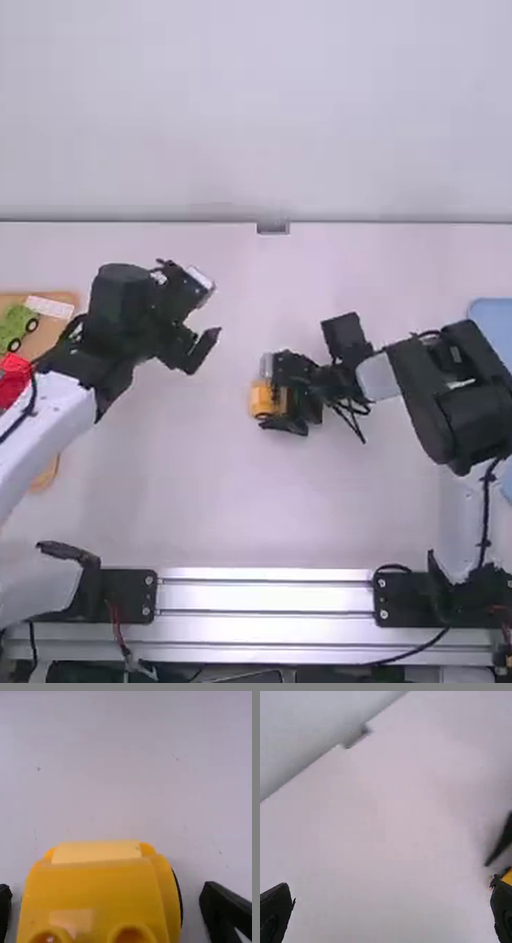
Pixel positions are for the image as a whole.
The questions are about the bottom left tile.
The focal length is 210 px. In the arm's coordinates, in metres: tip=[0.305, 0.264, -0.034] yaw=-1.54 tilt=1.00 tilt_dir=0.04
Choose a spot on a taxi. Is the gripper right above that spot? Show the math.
Taxi: at (94, 893)
Going straight down, the gripper lands at: (107, 895)
Error right in the image ≈ -0.003 m
Error up in the image ≈ -0.007 m
Image right, in the arm's axes = (cos(yaw), sin(yaw)) = (cos(-1.54), sin(-1.54)) = (0.031, -1.000)
Image up, in the arm's axes = (-sin(yaw), cos(yaw)) = (1.000, 0.031)
Move = error right · image right + error up · image up = -0.003 · (0.031, -1.000) + (-0.007) · (1.000, 0.031) = (-0.007, 0.003) m
New position = tip + move = (0.305, 0.264) + (-0.007, 0.003) = (0.298, 0.267) m
Length of the move = √((-0.007)² + 0.003²) = 0.008 m
Lined up (within 0.02 m)? 0.008 < 0.02, so yes
